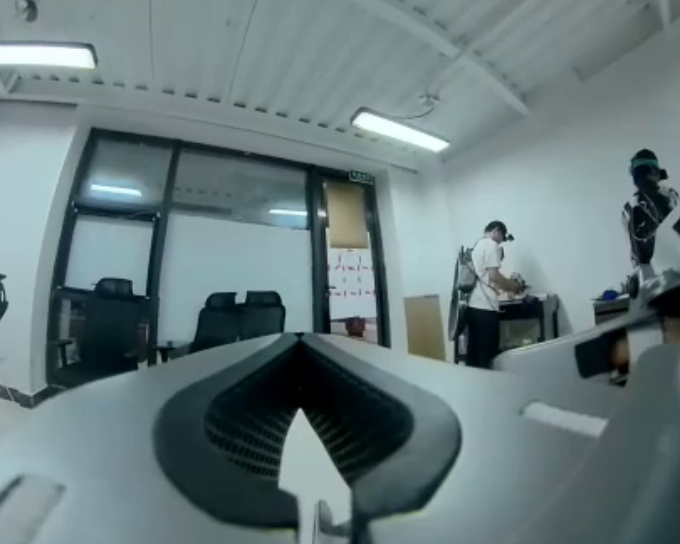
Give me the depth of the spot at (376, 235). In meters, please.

3.370 m, roughly.

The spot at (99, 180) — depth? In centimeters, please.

Around 168.8 cm.

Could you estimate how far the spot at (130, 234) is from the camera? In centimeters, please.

Roughly 185.2 cm.

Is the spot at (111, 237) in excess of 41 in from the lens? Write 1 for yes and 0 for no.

1

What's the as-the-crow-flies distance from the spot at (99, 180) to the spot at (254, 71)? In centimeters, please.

Approximately 189.1 cm.

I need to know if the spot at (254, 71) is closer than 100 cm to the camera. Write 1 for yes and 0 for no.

0

